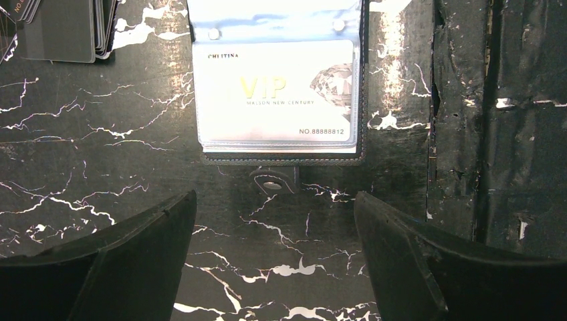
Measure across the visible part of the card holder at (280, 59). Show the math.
Actual size ≈ 9.9 cm
Edges: (194, 82), (365, 82)
Size in the image = 365 − 194 = 171 px
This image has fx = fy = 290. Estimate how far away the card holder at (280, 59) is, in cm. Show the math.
Depth = focal length × actual size ÷ size in the image = 290 × 9.9 ÷ 171 = 16.8 cm
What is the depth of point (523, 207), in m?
0.17
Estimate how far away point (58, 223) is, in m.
0.22
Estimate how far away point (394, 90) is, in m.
0.16
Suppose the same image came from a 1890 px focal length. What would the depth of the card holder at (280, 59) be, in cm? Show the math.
Depth = focal length × actual size ÷ size in the image = 1890 × 9.9 ÷ 171 = 109.4 cm
